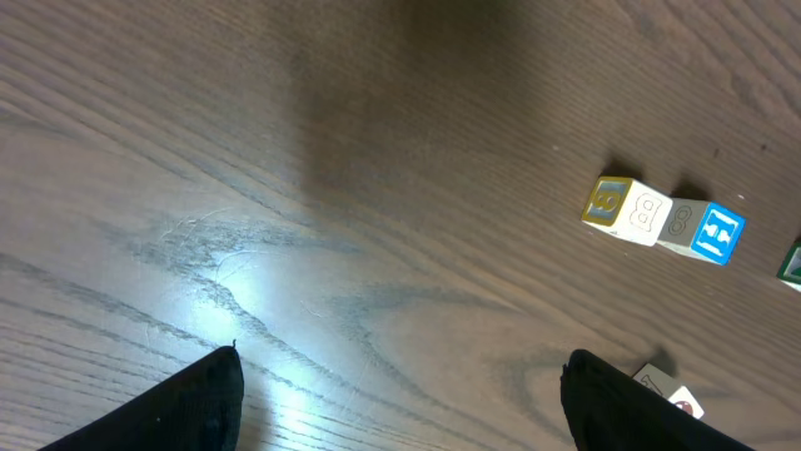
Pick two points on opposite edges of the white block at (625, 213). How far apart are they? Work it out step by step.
Actual size ≈ 3.2 cm
Edge pixels: (615, 236), (640, 183)
Apparent size = √((640 - 615)² + (236 - 183)²) = 59 px
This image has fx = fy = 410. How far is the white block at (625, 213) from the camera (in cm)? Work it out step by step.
Depth = focal length × actual size / apparent size = 410 × 3.2 / 59 = 22.2 cm
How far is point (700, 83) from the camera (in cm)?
25.2
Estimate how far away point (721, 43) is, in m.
0.251
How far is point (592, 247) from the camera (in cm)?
25.4
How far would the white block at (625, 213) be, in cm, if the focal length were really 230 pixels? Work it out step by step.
Depth = focal length × actual size / apparent size = 230 × 3.2 / 59 = 12.5 cm
